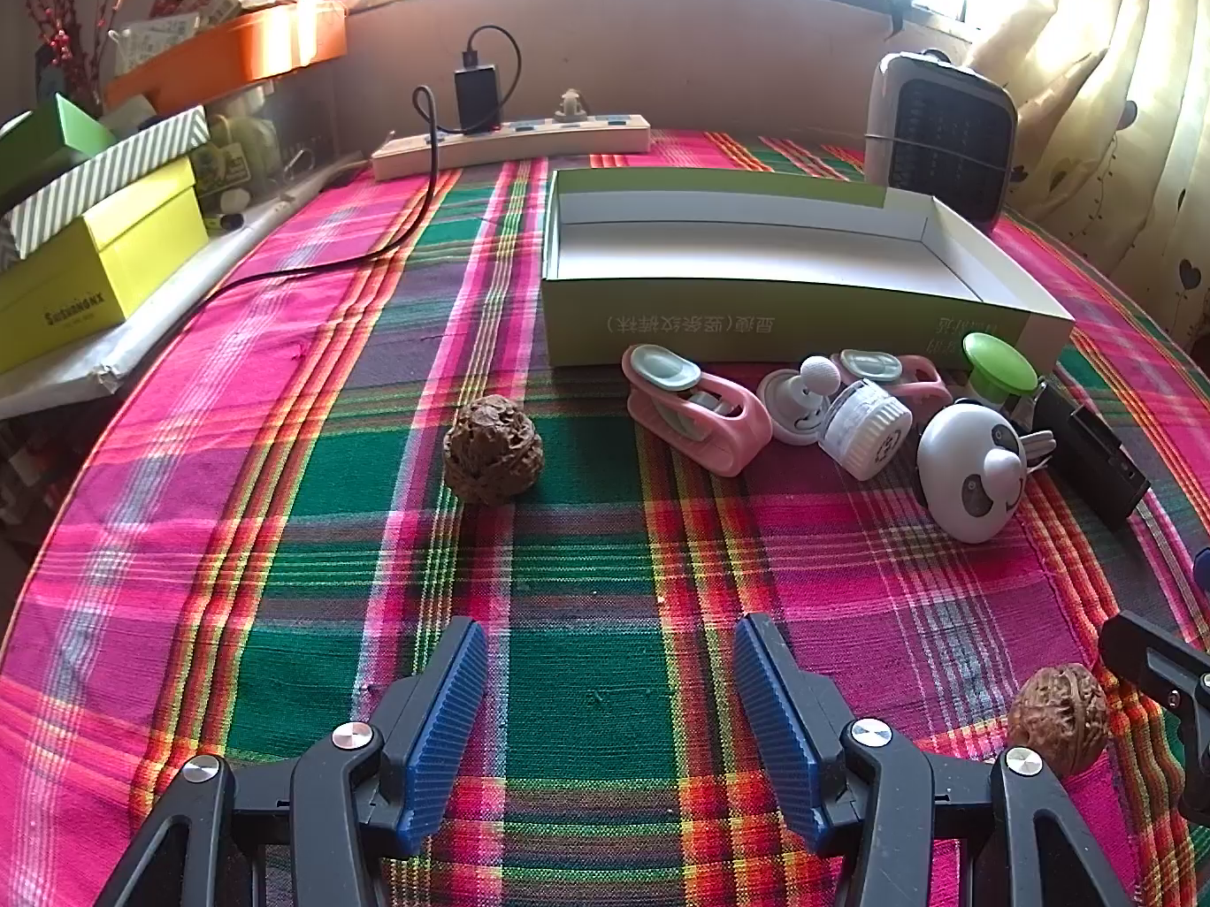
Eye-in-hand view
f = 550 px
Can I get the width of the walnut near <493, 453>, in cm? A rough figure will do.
3 cm

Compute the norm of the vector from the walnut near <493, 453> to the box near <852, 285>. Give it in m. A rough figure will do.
0.13 m

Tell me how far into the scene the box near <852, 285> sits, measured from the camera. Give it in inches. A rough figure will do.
7 in

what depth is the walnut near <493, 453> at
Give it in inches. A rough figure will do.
5 in

